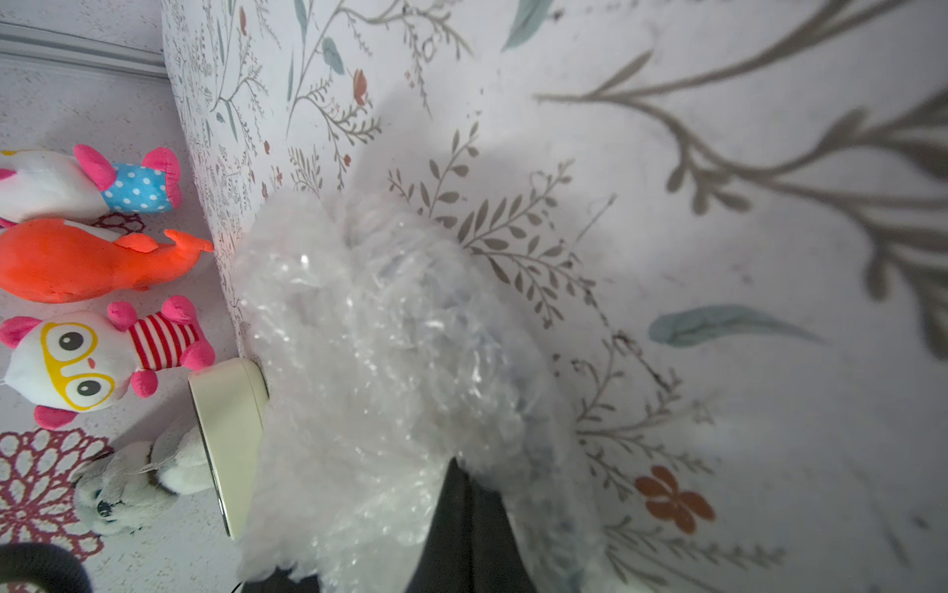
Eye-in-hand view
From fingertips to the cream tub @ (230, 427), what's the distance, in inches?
16.8
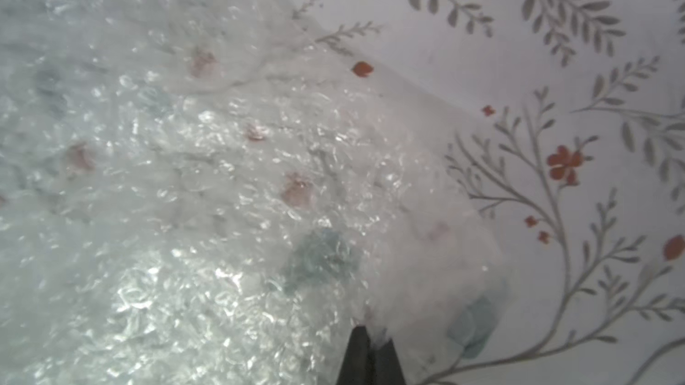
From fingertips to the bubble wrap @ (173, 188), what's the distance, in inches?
3.4
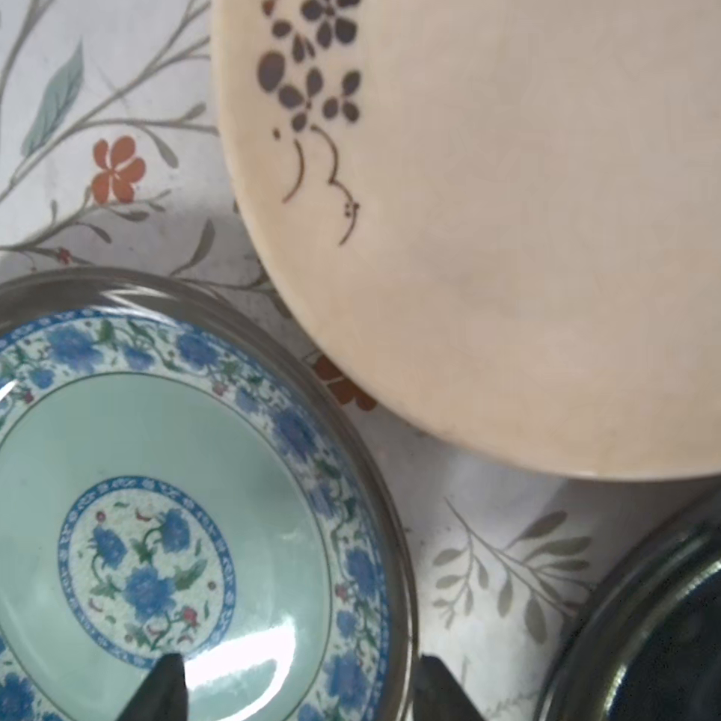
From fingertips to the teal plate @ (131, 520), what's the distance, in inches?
2.6
